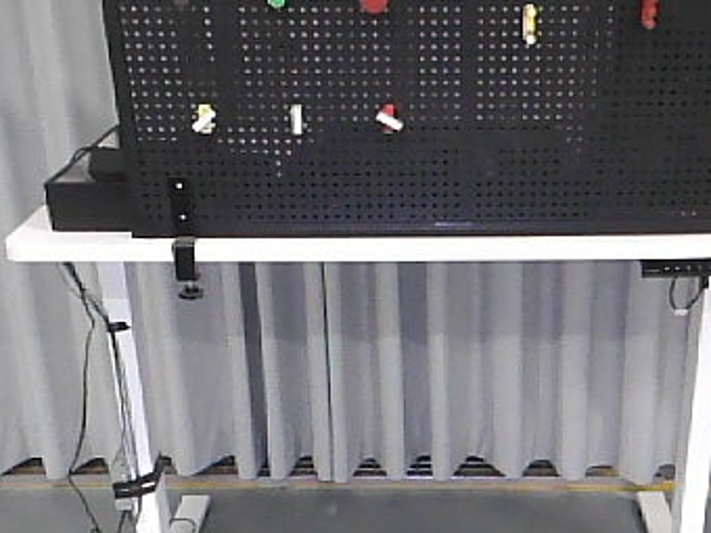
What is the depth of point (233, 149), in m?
1.434
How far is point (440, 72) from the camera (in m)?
1.425
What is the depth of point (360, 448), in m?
2.483
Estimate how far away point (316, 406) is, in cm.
237.2
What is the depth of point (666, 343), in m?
2.324
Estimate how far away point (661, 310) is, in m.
2.275
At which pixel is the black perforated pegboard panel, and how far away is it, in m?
(316, 67), 1.385 m
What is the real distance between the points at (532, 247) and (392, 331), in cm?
85.8
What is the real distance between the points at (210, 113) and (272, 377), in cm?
101.3
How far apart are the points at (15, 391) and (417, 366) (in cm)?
97.7
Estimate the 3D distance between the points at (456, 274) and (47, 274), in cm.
94.8
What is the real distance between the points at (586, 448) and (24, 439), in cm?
137.9
